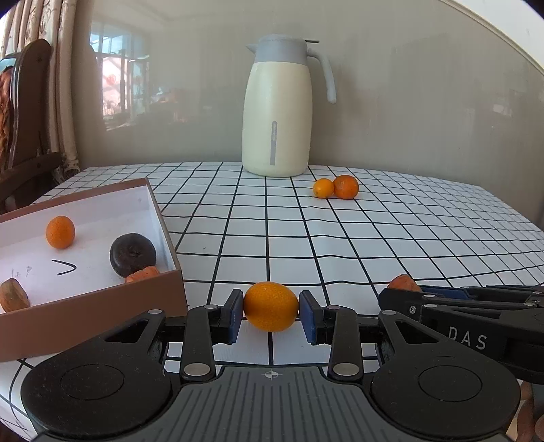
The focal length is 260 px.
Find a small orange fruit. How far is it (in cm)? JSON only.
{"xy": [271, 306], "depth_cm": 14.0}
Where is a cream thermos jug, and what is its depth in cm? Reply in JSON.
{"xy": [277, 112], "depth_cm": 40.4}
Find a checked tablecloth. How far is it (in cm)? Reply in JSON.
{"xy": [374, 238], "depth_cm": 29.2}
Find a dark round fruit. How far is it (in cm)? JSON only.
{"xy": [133, 254], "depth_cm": 19.3}
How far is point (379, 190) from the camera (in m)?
0.44
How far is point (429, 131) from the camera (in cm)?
54.1
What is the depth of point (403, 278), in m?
0.17
